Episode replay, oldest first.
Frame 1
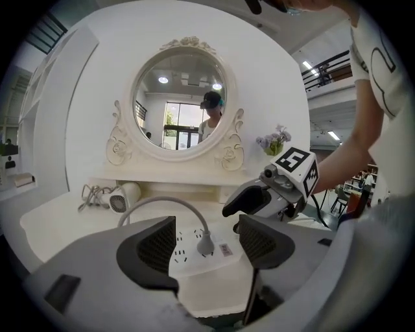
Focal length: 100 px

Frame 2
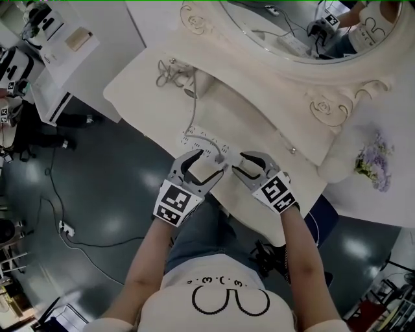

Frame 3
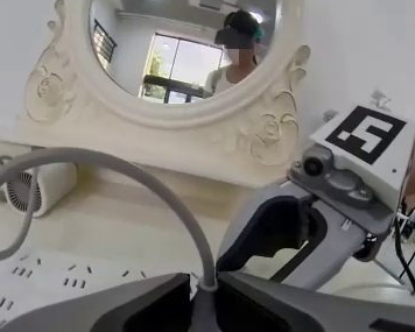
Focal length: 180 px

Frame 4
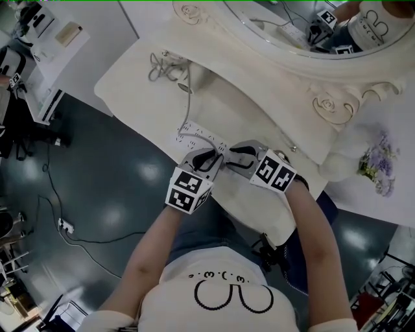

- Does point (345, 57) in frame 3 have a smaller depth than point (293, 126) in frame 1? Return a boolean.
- true
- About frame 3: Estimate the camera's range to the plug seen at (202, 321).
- 8.7 cm
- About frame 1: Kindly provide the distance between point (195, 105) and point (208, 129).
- 15.4 cm
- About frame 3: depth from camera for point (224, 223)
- 31.1 cm
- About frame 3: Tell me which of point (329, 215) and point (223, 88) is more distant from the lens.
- point (223, 88)
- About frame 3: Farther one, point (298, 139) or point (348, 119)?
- point (298, 139)
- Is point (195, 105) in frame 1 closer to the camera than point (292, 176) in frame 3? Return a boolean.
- false
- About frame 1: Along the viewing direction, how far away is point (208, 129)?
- 45.0 cm
